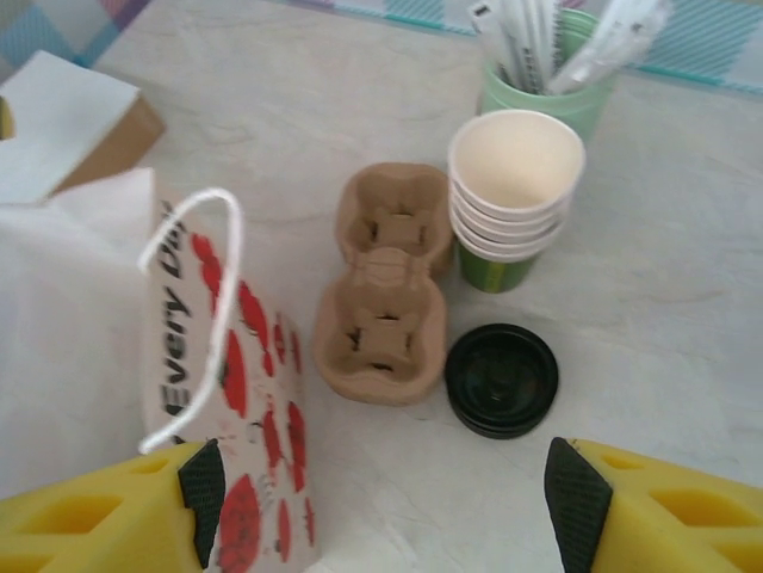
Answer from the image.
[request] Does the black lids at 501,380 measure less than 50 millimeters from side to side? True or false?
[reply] false
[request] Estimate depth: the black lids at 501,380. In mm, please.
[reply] 388 millimeters
